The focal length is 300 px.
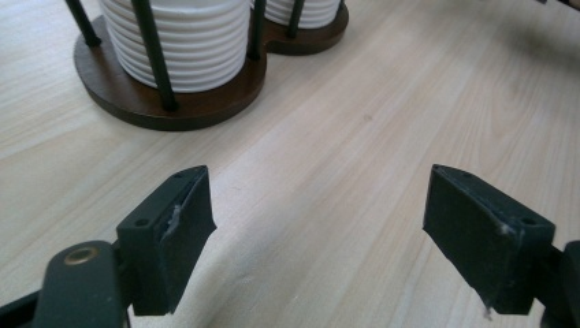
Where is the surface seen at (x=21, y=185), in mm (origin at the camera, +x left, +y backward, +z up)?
(117, -128, -9)

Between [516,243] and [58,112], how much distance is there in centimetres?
19.3

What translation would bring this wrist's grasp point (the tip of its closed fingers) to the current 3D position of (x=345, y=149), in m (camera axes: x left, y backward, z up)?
(-0.023, -0.064, 0.016)

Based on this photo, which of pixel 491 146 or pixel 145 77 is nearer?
pixel 145 77

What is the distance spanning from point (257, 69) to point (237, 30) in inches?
1.33

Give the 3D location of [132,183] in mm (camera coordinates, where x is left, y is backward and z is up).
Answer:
(74, -139, -9)

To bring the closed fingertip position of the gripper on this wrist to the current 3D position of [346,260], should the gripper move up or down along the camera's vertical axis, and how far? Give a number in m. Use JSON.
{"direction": "down", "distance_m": 0.038}

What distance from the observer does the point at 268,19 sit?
21.2 cm

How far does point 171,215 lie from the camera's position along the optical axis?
0.072 m

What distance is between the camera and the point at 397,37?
261 mm

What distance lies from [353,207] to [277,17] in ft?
0.467

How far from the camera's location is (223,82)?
6.68 inches

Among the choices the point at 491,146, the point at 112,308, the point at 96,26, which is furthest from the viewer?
the point at 491,146

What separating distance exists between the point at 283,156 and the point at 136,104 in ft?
0.266

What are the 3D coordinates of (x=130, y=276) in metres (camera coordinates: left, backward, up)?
(0.035, -0.064, -0.025)

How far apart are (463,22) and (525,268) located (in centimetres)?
32.2

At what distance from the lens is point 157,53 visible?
0.124 metres

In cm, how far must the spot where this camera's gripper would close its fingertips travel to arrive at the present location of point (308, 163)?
5.3

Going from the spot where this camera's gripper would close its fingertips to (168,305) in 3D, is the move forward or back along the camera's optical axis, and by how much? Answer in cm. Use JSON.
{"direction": "back", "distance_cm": 4.6}

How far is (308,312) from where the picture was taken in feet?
0.409

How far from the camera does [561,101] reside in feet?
0.857

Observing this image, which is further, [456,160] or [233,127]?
[456,160]

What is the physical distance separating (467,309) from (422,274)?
2.5 cm

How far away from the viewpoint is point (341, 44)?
0.775 feet

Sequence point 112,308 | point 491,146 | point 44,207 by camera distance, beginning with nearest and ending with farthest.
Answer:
point 112,308 → point 44,207 → point 491,146

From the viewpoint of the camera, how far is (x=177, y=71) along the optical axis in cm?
14.9

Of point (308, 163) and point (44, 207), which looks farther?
point (308, 163)
